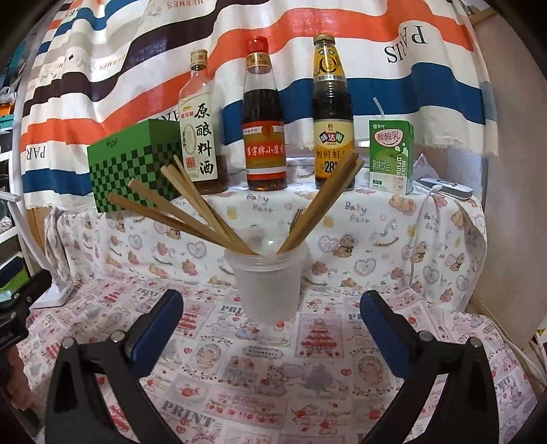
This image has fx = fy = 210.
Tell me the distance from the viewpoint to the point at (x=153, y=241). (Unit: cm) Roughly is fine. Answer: 32 centimetres
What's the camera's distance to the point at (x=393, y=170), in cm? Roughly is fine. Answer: 25 centimetres
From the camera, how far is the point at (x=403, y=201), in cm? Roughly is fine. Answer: 25 centimetres
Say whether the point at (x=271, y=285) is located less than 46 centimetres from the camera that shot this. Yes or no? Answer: Yes
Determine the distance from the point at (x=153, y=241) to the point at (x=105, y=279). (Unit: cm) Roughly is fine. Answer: 18 centimetres
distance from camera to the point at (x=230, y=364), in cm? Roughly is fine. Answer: 19 centimetres
